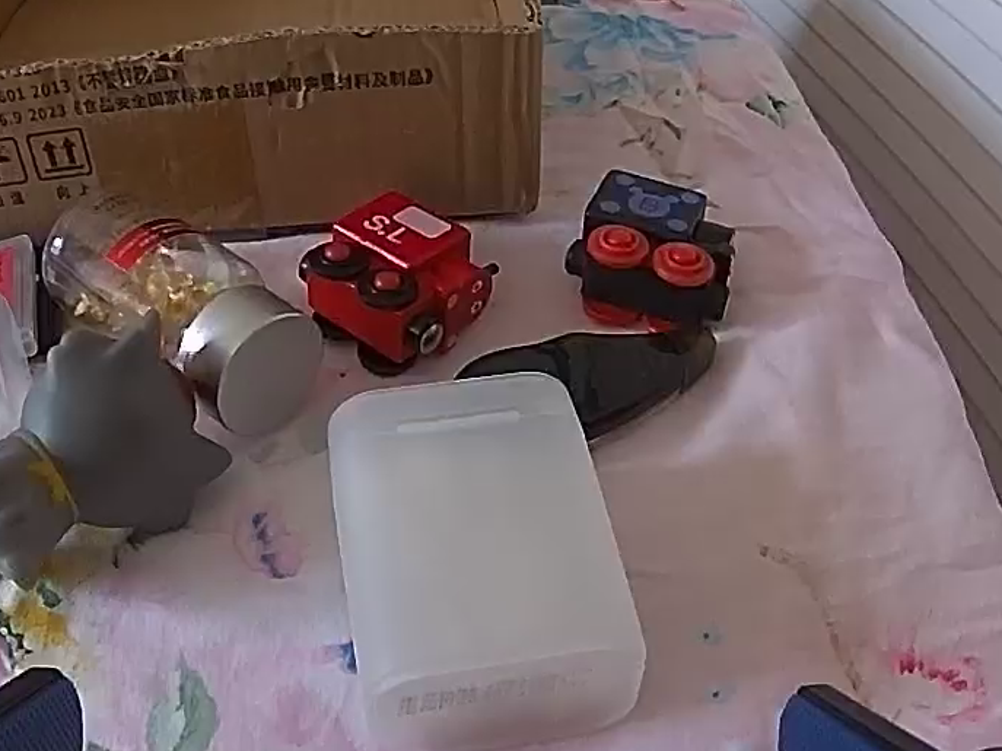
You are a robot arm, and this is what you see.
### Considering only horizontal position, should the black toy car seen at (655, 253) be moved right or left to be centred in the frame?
left

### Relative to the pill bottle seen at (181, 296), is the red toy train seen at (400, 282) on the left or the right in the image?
right

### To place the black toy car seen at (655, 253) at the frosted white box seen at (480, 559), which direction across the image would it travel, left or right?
left

